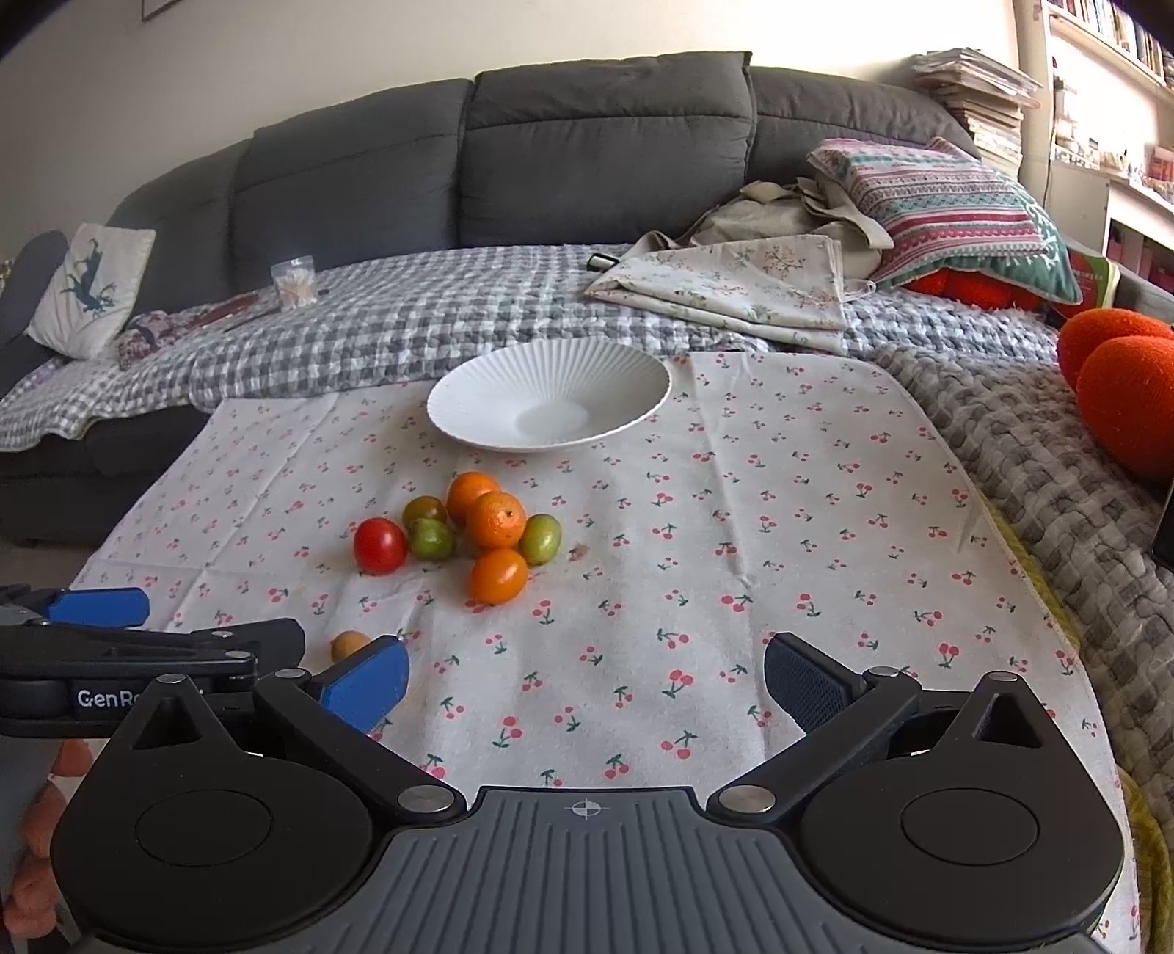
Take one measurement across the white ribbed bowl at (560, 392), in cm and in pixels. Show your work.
Actual span ≈ 21.4 cm
Edge pixels: (427, 403), (669, 385)
Span in pixels = √((669 − 427)² + (403 − 385)²) = 243 px
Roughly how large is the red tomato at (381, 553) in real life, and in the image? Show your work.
Actual span ≈ 3.8 cm
Edge pixels: (376, 517), (384, 574)
Span in pixels = √((384 − 376)² + (574 − 517)²) = 58 px
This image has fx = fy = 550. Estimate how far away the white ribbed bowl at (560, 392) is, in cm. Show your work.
Depth = focal length × actual span / span in pixels = 550 × 21.4 / 243 = 48.4 cm
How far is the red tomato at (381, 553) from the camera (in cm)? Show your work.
Depth = focal length × actual span / span in pixels = 550 × 3.8 / 58 = 36.0 cm
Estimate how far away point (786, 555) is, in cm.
33.8
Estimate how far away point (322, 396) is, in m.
0.595
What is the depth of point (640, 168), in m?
0.885
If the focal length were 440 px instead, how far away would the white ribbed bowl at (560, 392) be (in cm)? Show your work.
Depth = focal length × actual span / span in pixels = 440 × 21.4 / 243 = 38.7 cm
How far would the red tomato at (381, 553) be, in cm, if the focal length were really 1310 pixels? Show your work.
Depth = focal length × actual span / span in pixels = 1310 × 3.8 / 58 = 85.8 cm
